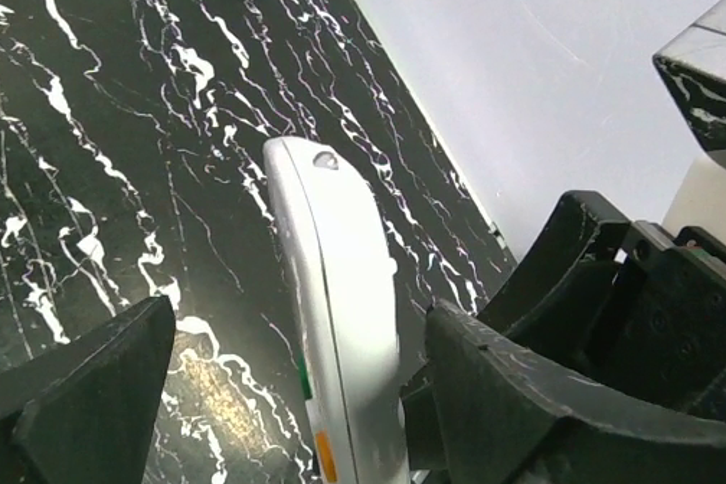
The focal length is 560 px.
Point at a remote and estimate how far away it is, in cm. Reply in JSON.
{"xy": [337, 365], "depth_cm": 10.5}
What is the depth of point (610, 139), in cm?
60.1
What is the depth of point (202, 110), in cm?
46.0
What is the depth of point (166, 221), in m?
0.410
